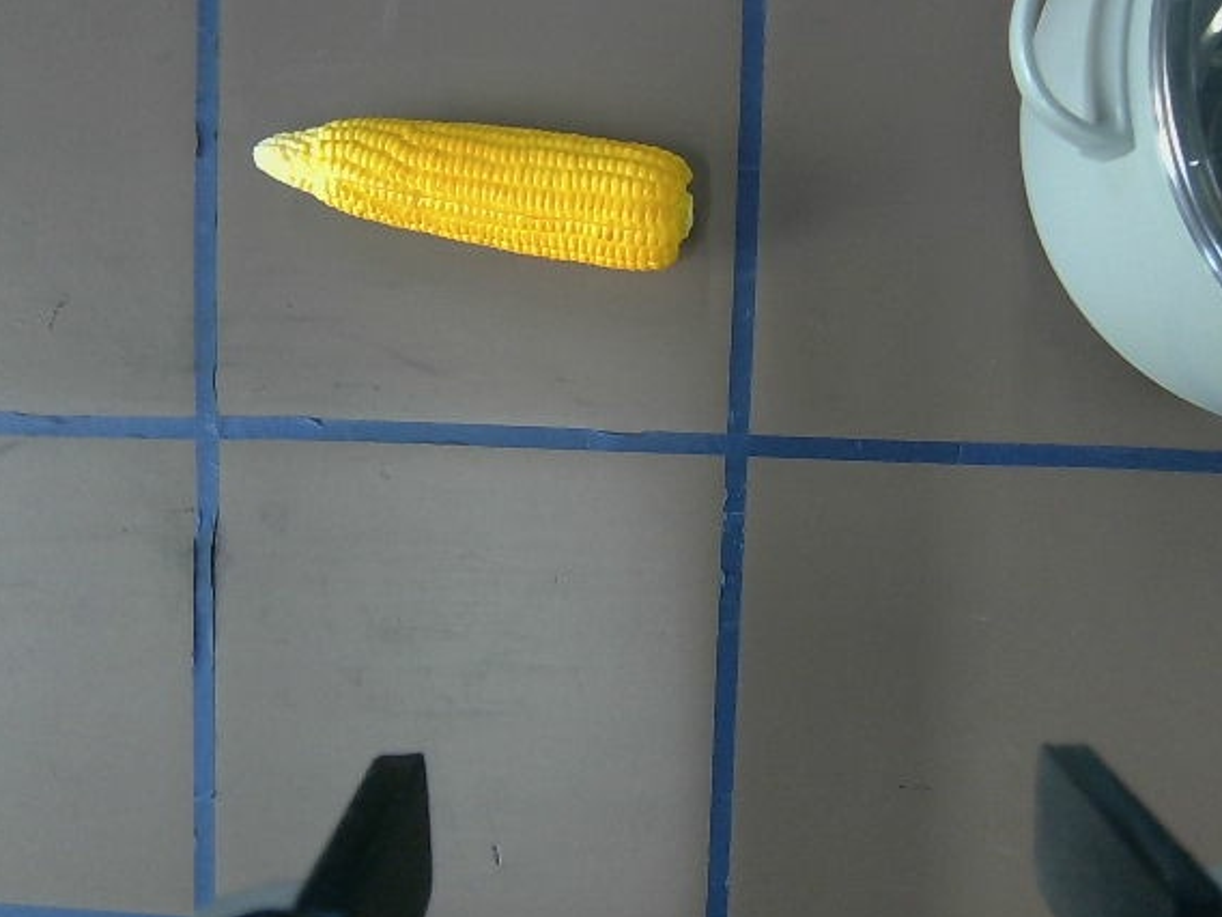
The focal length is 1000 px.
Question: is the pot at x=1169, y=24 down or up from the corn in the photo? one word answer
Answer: up

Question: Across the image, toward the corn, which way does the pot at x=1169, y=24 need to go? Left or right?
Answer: left

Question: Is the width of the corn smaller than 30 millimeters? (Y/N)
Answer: N

